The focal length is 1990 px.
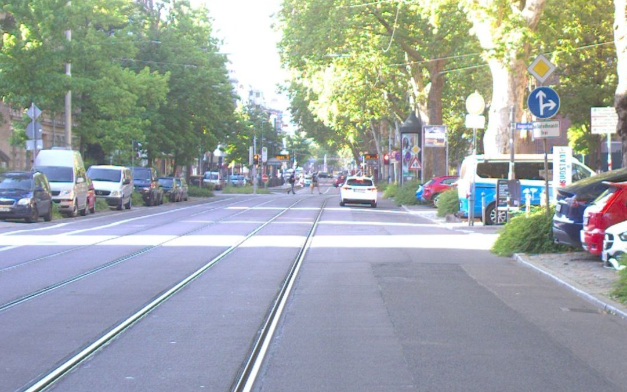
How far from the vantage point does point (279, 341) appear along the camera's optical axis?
60.7 feet

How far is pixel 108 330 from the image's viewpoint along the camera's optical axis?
19247mm

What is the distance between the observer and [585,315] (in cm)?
2268

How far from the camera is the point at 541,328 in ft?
66.8

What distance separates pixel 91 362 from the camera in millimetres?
16076

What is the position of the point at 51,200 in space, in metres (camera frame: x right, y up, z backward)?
(-8.17, -0.16, -62.20)

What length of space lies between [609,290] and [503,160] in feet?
102

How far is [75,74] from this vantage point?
67.9 metres

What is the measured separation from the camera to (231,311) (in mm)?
21808

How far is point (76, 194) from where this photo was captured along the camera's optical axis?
7045 cm

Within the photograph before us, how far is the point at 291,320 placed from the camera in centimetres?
2090

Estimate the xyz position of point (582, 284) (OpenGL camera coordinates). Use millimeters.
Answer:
(3831, -1252, -28208)

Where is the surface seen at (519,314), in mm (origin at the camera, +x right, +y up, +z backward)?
(2329, -1330, -22426)
